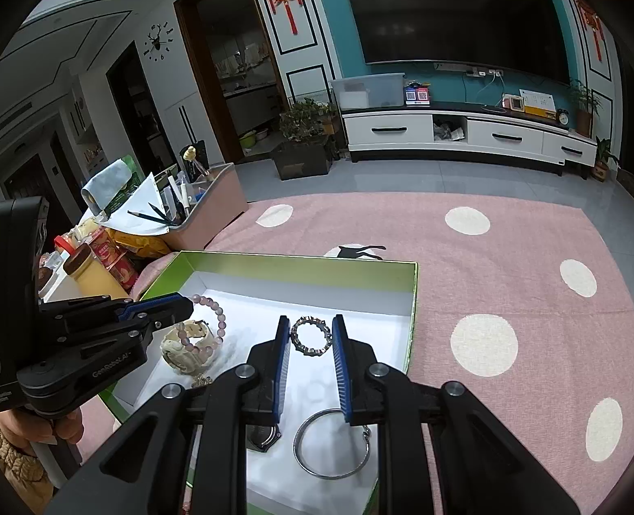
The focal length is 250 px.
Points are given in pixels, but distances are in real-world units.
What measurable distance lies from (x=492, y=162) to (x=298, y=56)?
5.334 feet

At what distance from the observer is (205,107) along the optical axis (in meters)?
2.033

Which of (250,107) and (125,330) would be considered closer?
(125,330)

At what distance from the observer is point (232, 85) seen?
118.09 inches

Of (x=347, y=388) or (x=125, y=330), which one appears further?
(x=125, y=330)

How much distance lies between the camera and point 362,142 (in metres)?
1.580

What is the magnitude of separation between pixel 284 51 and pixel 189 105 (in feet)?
4.024

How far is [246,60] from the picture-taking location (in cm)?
292.9

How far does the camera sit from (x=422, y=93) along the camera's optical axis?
1.283 m

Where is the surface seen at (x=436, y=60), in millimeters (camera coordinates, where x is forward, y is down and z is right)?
(1175, -1353, 830)

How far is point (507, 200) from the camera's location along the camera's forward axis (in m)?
0.327

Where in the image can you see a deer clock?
(158, 41)

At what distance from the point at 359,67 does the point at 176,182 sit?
1.746 m

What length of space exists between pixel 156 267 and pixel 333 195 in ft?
1.135

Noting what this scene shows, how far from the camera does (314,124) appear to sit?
5.594 ft

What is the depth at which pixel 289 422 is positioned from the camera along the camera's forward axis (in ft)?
0.577

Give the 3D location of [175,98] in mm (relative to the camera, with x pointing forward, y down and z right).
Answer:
(2007, -1744, -1539)

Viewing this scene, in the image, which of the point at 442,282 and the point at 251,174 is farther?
the point at 251,174
